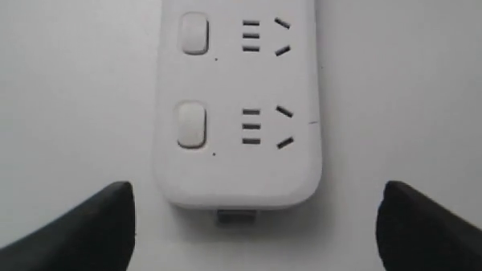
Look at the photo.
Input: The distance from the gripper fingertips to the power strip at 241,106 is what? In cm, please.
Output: 6.5 cm
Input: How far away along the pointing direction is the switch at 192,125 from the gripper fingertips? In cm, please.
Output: 5.5 cm
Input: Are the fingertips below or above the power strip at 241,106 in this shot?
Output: below
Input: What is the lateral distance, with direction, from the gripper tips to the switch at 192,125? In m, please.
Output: left: 0.029 m
